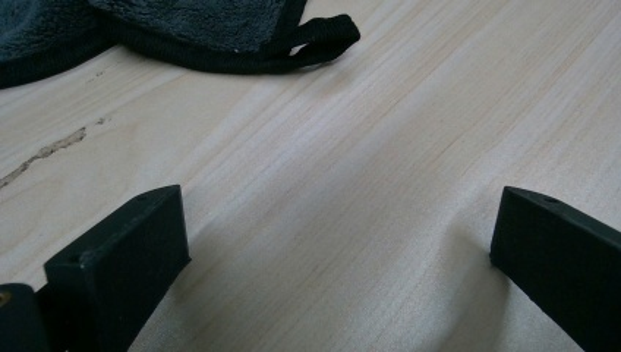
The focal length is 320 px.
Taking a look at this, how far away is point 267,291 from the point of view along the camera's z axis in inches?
3.73

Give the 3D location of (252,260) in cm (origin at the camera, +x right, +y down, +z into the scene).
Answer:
(-1.8, 2.6, 9.9)

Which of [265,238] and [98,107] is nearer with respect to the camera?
[265,238]

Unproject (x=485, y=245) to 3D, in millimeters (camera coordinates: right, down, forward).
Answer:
(56, 22, 101)

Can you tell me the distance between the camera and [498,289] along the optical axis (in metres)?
0.095

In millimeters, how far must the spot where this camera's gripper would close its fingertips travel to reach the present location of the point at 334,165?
11

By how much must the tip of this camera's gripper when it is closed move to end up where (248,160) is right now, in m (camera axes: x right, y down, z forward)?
(-0.032, -0.013, 0.001)

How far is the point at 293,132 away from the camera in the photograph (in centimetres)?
11.9

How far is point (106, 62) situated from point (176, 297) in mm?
106

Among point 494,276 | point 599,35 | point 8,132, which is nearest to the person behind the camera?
point 494,276

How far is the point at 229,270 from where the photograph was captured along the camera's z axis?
0.320 feet

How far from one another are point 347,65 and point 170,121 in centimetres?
7.5

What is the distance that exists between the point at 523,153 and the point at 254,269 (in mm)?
104

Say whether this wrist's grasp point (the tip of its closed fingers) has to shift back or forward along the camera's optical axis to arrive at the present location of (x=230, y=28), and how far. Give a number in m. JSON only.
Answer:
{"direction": "forward", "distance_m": 0.021}

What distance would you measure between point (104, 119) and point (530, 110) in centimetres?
16.6

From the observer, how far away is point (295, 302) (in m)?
0.093

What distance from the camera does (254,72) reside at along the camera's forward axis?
0.132 metres

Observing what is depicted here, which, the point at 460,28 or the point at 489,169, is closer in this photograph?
the point at 489,169

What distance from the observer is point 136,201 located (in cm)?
7.6

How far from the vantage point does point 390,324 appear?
0.297 feet

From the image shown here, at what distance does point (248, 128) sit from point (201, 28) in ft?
0.165

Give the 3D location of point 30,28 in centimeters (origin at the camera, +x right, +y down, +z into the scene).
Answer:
(-11.4, -6.0, 12.8)

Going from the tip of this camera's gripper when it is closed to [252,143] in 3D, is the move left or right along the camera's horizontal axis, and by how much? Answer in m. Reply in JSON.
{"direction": "left", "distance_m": 0.031}

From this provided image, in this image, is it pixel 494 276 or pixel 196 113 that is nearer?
pixel 494 276

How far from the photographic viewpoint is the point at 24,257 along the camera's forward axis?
0.324 ft

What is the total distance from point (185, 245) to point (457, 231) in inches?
3.27

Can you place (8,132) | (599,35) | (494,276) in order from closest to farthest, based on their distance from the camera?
(494,276) < (8,132) < (599,35)
